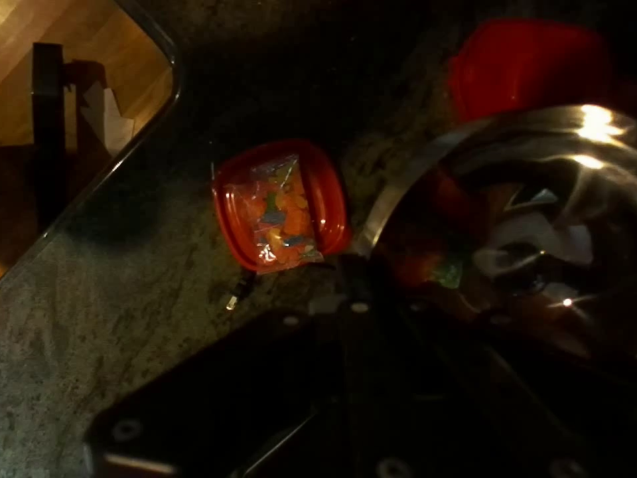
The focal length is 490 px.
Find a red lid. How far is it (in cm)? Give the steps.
Position in the image: (531, 64)
Opposite edges: (450, 74), (608, 53)
Apparent size = √((608 − 450)² + (74 − 53)²) = 159 px
Actual size ≈ 17.9 cm
Distance = focal length × actual size / apparent size = 490 × 17.9 / 159 = 55.2 cm
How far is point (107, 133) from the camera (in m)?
1.46
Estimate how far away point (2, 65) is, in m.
1.40
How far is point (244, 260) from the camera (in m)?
0.61
